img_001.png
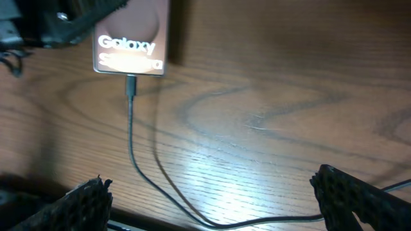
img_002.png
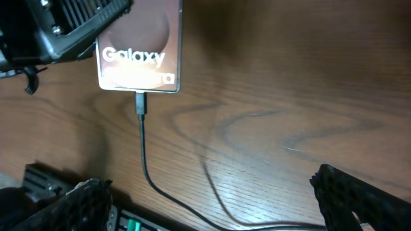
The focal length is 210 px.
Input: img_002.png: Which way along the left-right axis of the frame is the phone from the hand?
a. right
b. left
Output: b. left
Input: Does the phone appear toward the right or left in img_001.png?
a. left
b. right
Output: a. left
